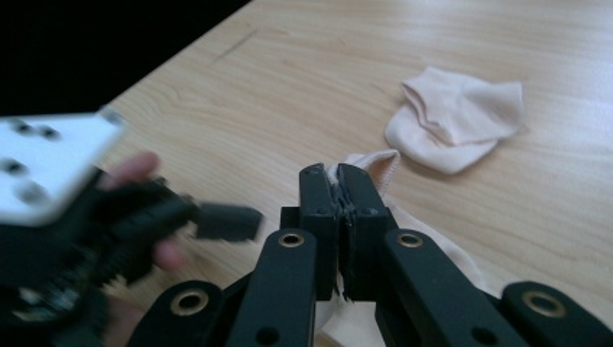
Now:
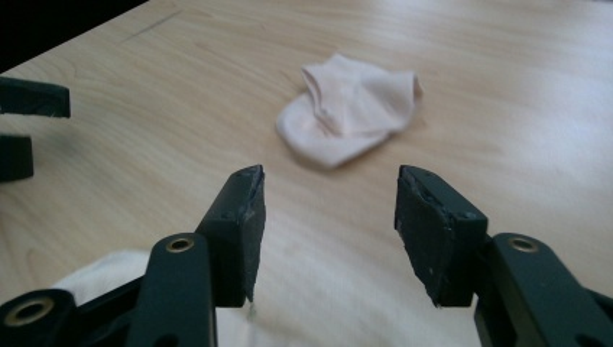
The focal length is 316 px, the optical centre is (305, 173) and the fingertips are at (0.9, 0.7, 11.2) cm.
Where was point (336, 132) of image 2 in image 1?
[446, 141]
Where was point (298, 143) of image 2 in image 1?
[418, 154]
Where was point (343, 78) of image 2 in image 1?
[444, 90]
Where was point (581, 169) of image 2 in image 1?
out of view
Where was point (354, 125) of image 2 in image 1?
[463, 134]
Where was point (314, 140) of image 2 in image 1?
[430, 150]
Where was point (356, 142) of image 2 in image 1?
[470, 150]
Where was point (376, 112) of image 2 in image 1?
[483, 121]
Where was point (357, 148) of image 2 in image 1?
[475, 156]
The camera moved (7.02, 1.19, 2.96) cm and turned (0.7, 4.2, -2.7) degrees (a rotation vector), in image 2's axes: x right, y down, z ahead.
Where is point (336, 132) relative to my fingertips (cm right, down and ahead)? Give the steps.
Same point in image 1: (446, 141)
Lens distortion: small
Corrected for the turn = (446, 141) rotated by (-0.7, -4.2, 2.7) degrees = (420, 152)
Shift in x = 420 - 336 = 84 px
Pixels from centre = 420 - 305 = 115 px
Depth = (focal length · move right - pixels from centre · move ahead) / shift = (316 · 7.02 - 115 · 2.96) / 84 = (2218.32 - 340.4) / 84 = 1877.92 / 84 = 22.4 cm
Right of the camera = (x - centre x) · depth / focal length = (336 - 305) · 22.4 / 316 = 2.2 cm
Down from the camera = (y - centre y) · depth / focal length = (132 - 173) · 22.4 / 316 = -2.9 cm
Offset = (right, down, depth) - fingertips = (2.2, -2.9, 22.4) - (0.9, 0.7, 11.2) = (1.3, -3.6, 11.2) cm
Between the fingers? no
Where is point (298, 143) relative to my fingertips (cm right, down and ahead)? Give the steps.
Same point in image 1: (418, 154)
Lens distortion: small
Corrected for the turn = (418, 154) rotated by (-0.7, -4.2, 2.7) degrees = (393, 163)
Shift in x = 393 - 298 = 95 px
Pixels from centre = 393 - 305 = 88 px
Depth = (focal length · move right - pixels from centre · move ahead) / shift = (316 · 7.02 - 88 · 2.96) / 95 = (2218.32 - 260.48) / 95 = 1957.84 / 95 = 20.6 cm
Right of the camera = (x - centre x) · depth / focal length = (298 - 305) · 20.6 / 316 = -0.5 cm
Down from the camera = (y - centre y) · depth / focal length = (143 - 173) · 20.6 / 316 = -2.0 cm
Offset = (right, down, depth) - fingertips = (-0.5, -2.0, 20.6) - (0.9, 0.7, 11.2) = (-1.4, -2.7, 9.4) cm
Between the fingers? no
